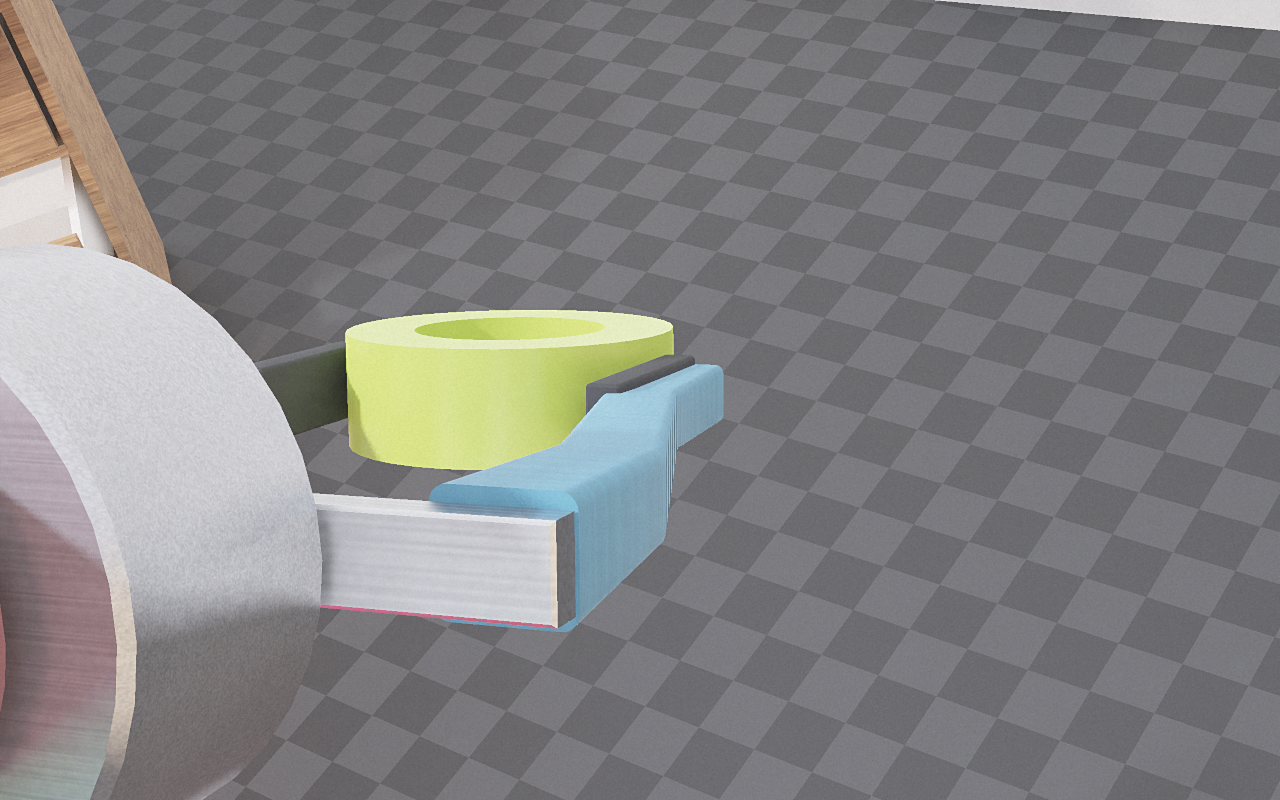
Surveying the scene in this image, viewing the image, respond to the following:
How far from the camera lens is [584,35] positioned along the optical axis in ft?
7.85

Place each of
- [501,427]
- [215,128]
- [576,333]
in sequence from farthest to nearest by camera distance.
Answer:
[215,128] > [576,333] > [501,427]

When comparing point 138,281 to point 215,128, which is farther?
point 215,128

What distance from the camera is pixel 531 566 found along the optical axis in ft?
0.70

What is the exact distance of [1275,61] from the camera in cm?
207.7

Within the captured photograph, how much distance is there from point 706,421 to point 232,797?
1396 millimetres

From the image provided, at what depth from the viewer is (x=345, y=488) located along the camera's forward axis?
1891 millimetres

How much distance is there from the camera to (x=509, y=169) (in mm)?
2220

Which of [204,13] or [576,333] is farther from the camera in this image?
[204,13]

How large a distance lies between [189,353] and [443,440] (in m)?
0.11

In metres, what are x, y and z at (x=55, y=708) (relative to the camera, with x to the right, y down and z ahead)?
(-0.054, 0.029, 0.191)

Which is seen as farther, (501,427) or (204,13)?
(204,13)

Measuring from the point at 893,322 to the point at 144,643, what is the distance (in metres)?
1.74

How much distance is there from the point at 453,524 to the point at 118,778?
44 millimetres

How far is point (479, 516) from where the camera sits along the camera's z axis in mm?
215

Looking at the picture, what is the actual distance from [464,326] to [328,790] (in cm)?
132.6

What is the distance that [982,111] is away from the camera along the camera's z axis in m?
2.12

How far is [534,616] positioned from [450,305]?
6.106 feet

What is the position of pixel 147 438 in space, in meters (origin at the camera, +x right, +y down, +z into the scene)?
(-0.047, 0.004, 0.197)

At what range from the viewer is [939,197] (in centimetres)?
202.7

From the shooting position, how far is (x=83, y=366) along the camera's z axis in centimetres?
19.6

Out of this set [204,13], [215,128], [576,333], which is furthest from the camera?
[204,13]

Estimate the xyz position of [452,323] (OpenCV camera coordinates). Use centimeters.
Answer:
(-3.2, -1.3, 35.7)
